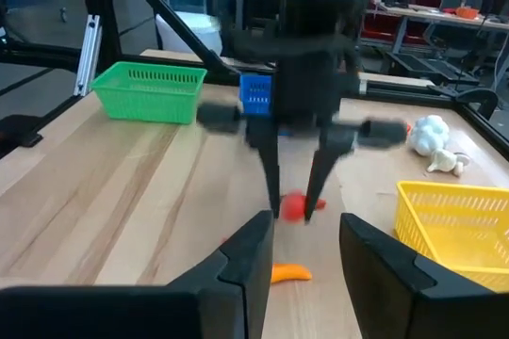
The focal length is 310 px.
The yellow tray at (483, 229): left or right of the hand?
right
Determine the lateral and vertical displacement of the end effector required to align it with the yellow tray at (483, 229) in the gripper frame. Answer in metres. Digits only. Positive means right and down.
[0.220, 0.127]
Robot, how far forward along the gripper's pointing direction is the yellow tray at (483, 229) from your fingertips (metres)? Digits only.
0.205
